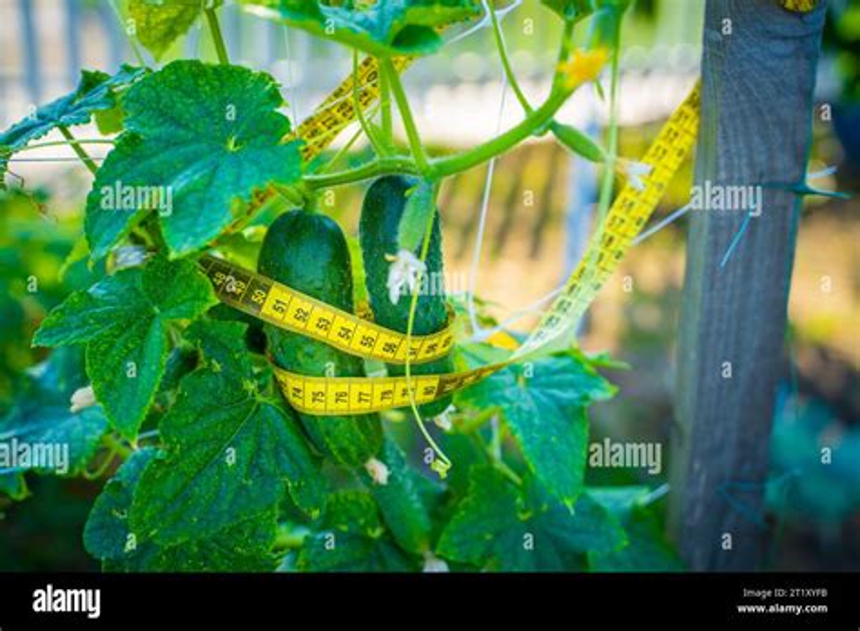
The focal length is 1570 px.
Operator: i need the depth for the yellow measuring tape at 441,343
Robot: Roughly 723 mm.
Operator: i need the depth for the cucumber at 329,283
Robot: Roughly 701 mm.
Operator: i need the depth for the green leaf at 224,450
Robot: Roughly 697 mm.
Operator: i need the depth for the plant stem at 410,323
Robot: Roughly 684 mm.
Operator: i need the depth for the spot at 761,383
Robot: Roughly 846 mm.
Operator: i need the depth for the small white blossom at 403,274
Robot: Roughly 655 mm.
